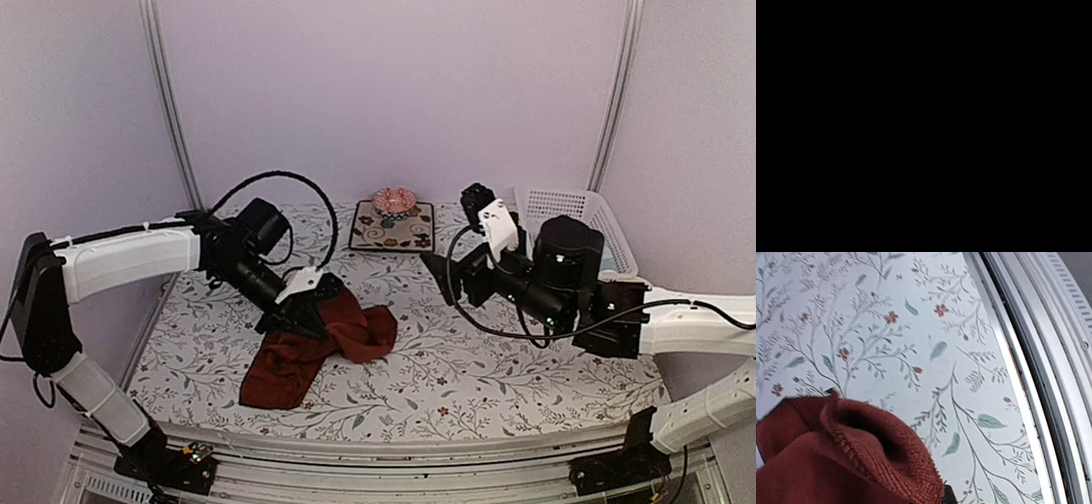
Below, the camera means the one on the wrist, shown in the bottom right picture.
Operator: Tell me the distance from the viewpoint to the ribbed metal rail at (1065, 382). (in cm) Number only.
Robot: 26.3
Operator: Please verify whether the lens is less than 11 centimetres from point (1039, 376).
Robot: No.
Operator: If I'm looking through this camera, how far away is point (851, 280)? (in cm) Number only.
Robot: 32.1
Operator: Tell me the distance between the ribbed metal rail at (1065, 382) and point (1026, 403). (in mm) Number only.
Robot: 60
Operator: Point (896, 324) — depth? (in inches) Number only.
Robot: 11.5
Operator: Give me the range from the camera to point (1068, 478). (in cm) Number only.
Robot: 23.1
